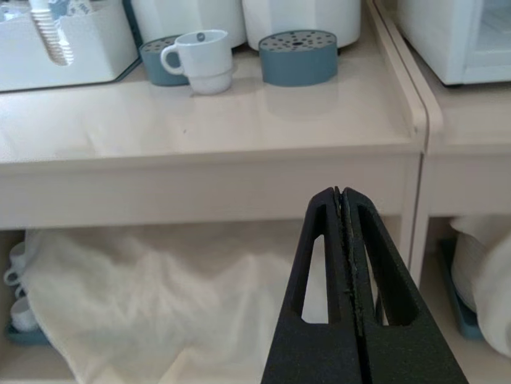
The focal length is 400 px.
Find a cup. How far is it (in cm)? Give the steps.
Position in the image: (202, 60)
Opposite edges: (164, 67), (232, 59)
Size in pixels = sqrt((232 - 164)**2 + (67 - 59)**2) = 68 px
Physical size ~ 9.6 cm
Distance from the camera = focal length * physical size / size in pixels = 400 * 9.6 / 68 = 56.5 cm
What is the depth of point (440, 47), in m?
0.507
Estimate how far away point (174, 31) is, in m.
0.675
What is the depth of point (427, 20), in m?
0.548
